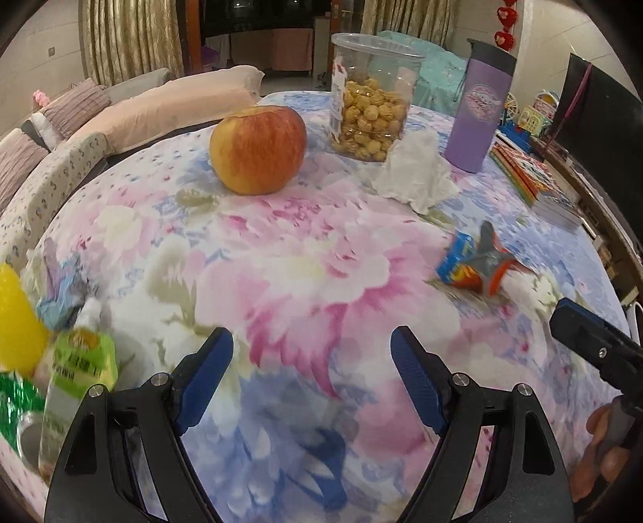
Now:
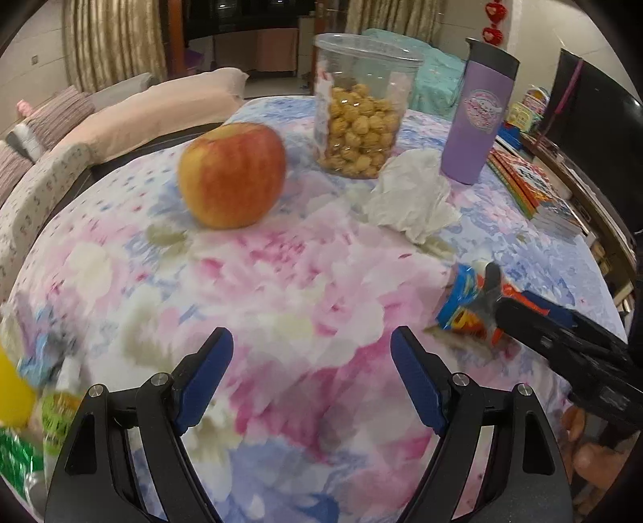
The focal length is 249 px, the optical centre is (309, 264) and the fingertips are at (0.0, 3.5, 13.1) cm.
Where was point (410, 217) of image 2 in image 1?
[413, 190]
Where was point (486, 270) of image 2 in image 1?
[481, 231]
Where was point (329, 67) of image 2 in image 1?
[344, 62]
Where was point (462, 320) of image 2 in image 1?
[461, 272]
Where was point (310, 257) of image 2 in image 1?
[325, 217]
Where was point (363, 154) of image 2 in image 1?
[373, 139]
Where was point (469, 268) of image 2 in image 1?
[468, 237]
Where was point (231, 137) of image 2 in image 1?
[259, 114]
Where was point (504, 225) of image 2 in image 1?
[504, 208]
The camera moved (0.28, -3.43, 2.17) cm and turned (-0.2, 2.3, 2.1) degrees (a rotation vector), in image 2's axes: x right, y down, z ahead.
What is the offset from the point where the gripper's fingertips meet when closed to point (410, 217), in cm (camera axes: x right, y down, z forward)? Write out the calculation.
Same point in image 1: (413, 190)
Lens distortion: too large to triangulate
Estimated depth ≈ 19.0 cm
Right of the camera ≈ 8.3 cm
Down from the camera ≈ -3.8 cm
From the fingertips = (right, down, depth) − fingertips = (8.3, -3.8, 19.0) − (0.0, 3.5, 13.1) = (8.3, -7.3, 5.9) cm
Between the fingers? no
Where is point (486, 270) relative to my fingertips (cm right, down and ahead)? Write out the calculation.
Same point in image 1: (481, 231)
Lens distortion: too large to triangulate
Estimated depth ≈ 14.1 cm
Right of the camera ≈ 12.4 cm
Down from the camera ≈ 0.4 cm
From the fingertips = (right, down, depth) − fingertips = (12.4, 0.4, 14.1) − (0.0, 3.5, 13.1) = (12.4, -3.1, 1.0) cm
Between the fingers? no
